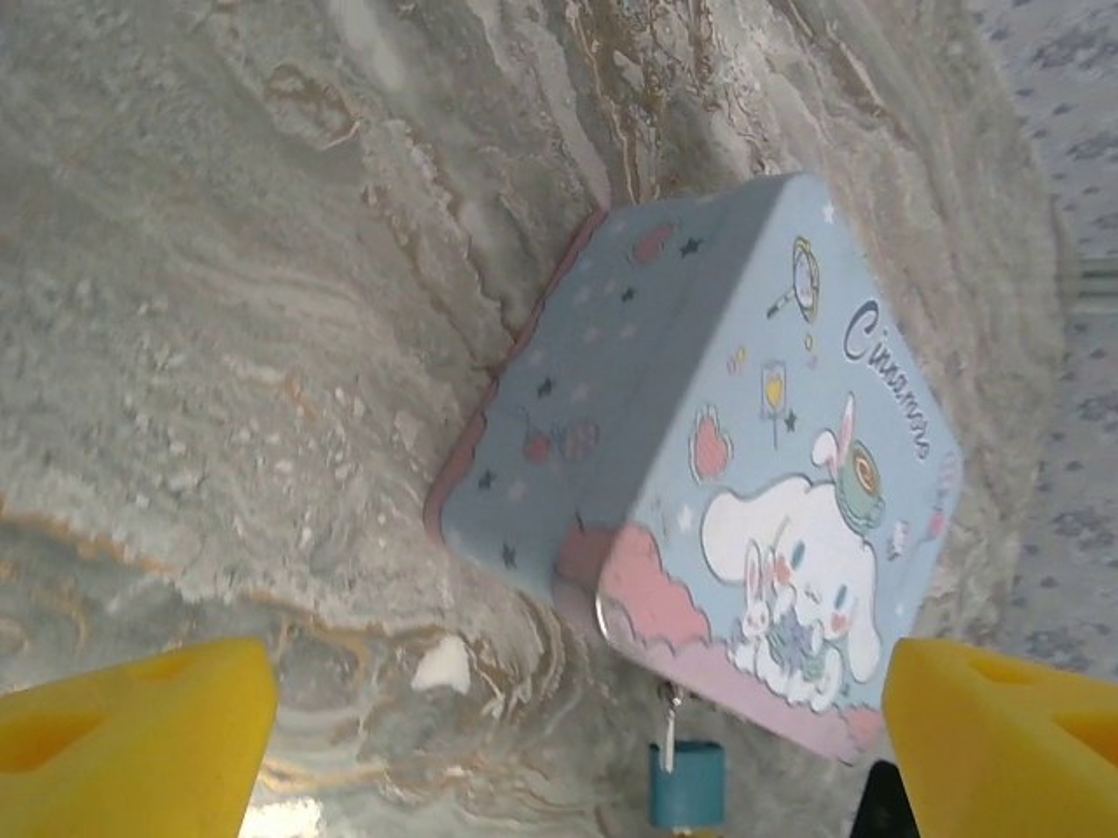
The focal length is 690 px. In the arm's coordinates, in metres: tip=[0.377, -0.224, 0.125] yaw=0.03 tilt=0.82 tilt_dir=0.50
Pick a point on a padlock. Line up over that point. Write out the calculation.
Padlock: pixel (685, 786)
Spot straight below the gripper: (281, 525)
Gap right in the picture ~ 0.102 m
Gap up in the picture ~ -0.094 m
Picture right, in the arm's axes = (cos(yaw), sin(yaw)) = (cos(0.03), sin(0.03)) = (1.000, 0.030)
Picture up, in the arm's axes = (-sin(yaw), cos(yaw)) = (-0.030, 1.000)
Move = gap right * picture right + gap up * picture up = 0.102 * (1.000, 0.030) + (-0.094) * (-0.030, 1.000) = (0.105, -0.091) m
New position = tip + move = (0.377, -0.224) + (0.105, -0.091) = (0.482, -0.315) m
Distance to move = sqrt(0.105**2 + (-0.091)**2) = 0.139 m
Already lined up (within 0.02 m)? 0.139 >= 0.02, so no
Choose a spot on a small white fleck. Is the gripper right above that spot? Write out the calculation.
Small white fleck: pixel (441, 664)
Spot straight below the gripper: (281, 525)
Gap right in the picture ~ 0.046 m
Gap up in the picture ~ -0.052 m
Picture right, in the arm's axes = (cos(yaw), sin(yaw)) = (cos(0.03), sin(0.03)) = (1.000, 0.030)
Picture up, in the arm's axes = (-sin(yaw), cos(yaw)) = (-0.030, 1.000)
Move = gap right * picture right + gap up * picture up = 0.046 * (1.000, 0.030) + (-0.052) * (-0.030, 1.000) = (0.048, -0.051) m
New position = tip + move = (0.377, -0.224) + (0.048, -0.051) = (0.425, -0.275) m
Distance to move = sqrt(0.048**2 + (-0.051)**2) = 0.070 m
Lined up (within 0.02 m)? 0.070 >= 0.02, so no
